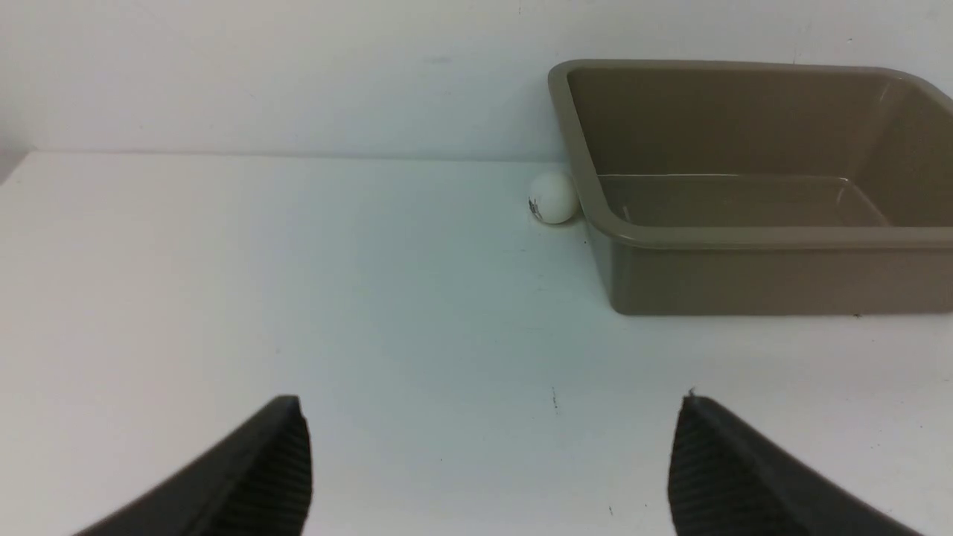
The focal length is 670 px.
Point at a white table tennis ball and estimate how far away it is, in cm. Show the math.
Location: (554, 202)
Edges: (545, 172), (559, 223)
Span in pixels = sqrt((559 - 545)^2 + (223 - 172)^2) = 53 px
Real span ≈ 4.0 cm
Depth = focal length * real span / span in pixels = 670 * 4.0 / 53 = 50.6 cm
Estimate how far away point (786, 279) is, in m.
0.414
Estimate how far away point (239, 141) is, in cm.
56.8
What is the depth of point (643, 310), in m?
0.444
